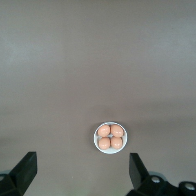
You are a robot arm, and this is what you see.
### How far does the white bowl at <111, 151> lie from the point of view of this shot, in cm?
around 56.6 cm

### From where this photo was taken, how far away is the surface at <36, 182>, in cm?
around 63.1 cm

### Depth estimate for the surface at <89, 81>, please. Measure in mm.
around 564 mm

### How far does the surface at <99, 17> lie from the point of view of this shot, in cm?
around 52.6 cm

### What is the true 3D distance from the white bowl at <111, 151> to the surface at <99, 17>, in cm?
around 46.4 cm

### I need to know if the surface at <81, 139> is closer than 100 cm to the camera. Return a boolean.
true

